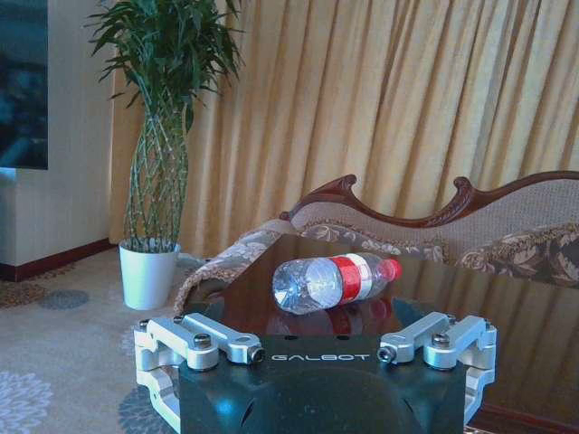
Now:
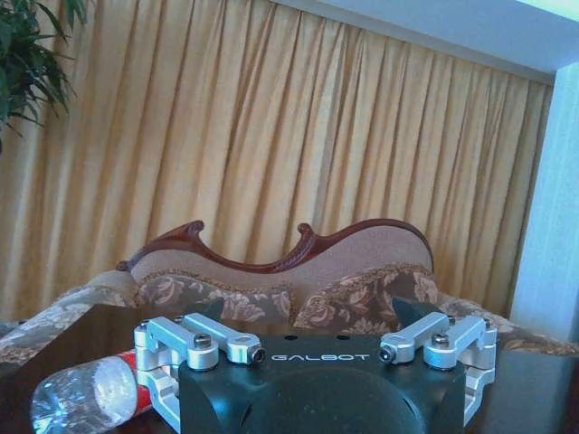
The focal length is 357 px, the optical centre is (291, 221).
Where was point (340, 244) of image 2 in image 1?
[504, 200]
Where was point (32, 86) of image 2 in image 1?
[212, 61]
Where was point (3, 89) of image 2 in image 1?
[195, 66]
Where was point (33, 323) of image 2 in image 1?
[228, 253]
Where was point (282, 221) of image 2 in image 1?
[435, 176]
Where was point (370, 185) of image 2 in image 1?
[546, 134]
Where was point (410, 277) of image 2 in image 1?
out of view
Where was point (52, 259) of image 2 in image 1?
[228, 209]
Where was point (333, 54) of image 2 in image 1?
out of view
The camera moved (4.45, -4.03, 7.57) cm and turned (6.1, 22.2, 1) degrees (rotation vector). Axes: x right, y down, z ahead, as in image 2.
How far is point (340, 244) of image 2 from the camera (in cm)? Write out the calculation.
Same point in image 1: (504, 200)
Lens distortion: small
Corrected for the turn = (504, 200) rotated by (-6.1, -22.2, -1) degrees = (345, 237)
Disparity in y = 237 - 244 = -7 px, too small to triangulate
Depth by eye ≈ 195.3 cm
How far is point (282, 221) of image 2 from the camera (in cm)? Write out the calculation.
Same point in image 1: (435, 176)
Lens distortion: small
Corrected for the turn = (435, 176) rotated by (-6.1, -22.2, -1) degrees = (289, 215)
Disparity in x = 289 - 282 = 7 px, too small to triangulate
Depth by eye ≈ 238.7 cm
